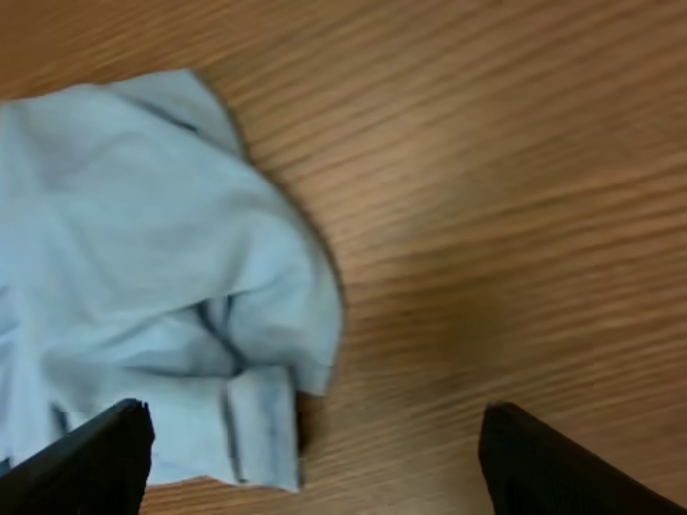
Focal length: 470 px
how far left-right is the blue fabric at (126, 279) relative to the hand
(in inches) Round it. Number only. Positive means right. -> -3
The blue fabric: how far in front of the fingers, along the direction the hand points in inches? Round it. Number only. -> 4
